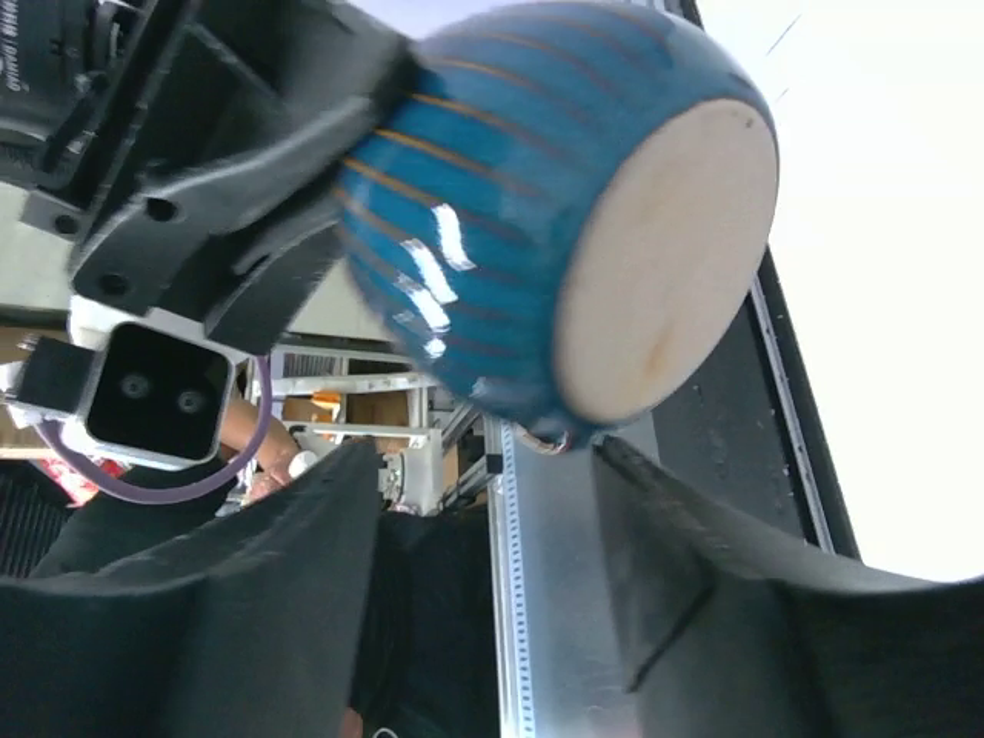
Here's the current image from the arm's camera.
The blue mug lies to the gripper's right.
